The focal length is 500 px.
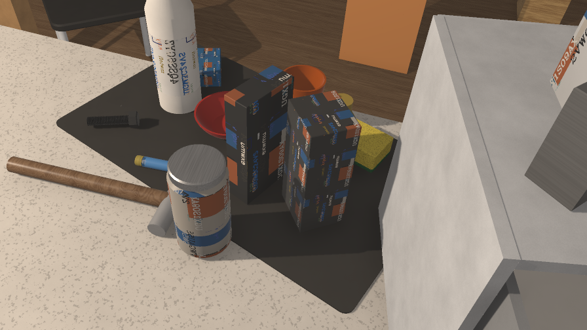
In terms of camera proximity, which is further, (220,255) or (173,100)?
(173,100)

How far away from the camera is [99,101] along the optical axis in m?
0.898

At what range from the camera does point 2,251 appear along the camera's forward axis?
0.669 metres

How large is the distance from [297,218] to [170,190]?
199mm

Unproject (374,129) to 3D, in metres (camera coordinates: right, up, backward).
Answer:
(0.136, 0.059, -0.831)

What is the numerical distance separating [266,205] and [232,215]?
53 millimetres

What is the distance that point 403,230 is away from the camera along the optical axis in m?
0.587

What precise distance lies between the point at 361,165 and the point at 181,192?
1.109 ft

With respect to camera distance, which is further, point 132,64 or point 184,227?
point 132,64

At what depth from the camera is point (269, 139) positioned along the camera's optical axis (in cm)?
70.2

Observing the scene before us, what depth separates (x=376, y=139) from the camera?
0.813 metres

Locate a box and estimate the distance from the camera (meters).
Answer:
(318, 158), 0.618 meters

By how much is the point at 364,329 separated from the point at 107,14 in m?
1.725

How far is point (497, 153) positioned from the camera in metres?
0.383

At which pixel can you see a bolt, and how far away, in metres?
(115,120), 0.840 metres

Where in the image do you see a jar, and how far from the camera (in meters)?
(200, 200), 0.587 meters

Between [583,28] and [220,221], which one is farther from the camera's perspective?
[220,221]

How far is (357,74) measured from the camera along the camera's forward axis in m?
2.541

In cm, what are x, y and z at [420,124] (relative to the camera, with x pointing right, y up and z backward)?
(14.0, 4.5, -54.6)

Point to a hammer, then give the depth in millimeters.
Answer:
(101, 187), 729 millimeters

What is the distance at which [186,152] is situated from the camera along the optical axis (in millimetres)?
606
